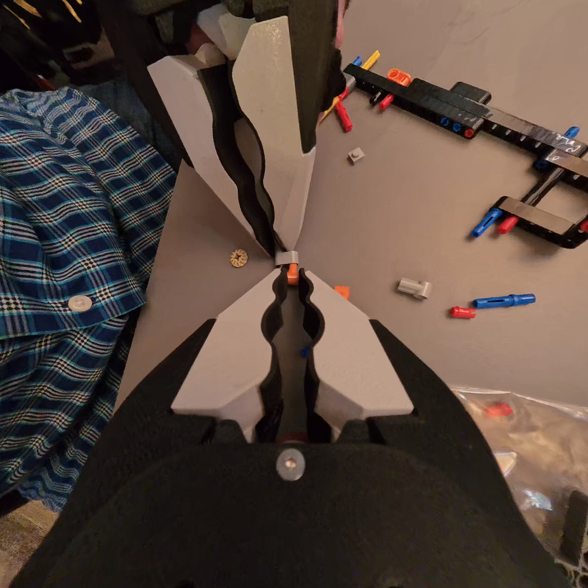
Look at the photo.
1. farther from camera: the spot at pixel (160,184) or the grey table located at (413,206)?
spot at pixel (160,184)
2. Of the spot at pixel (50,479) and the spot at pixel (276,18), which is a longer way from the camera?
spot at pixel (50,479)
3. For this image, determine the depth of the spot at pixel (259,219). Give it in centimetres. Just the number.
14.2
4. please estimate depth for the spot at pixel (285,439)
Give it in centimetres. Just the number.
13.8
5. how far away is the spot at pixel (548,112) from the camera in this shot
Give it in centimetres. Just the number.
13.7
6. Find the distance between the spot at pixel (231,120) and the camera. Give it in centimetres. Just the number.
11.8
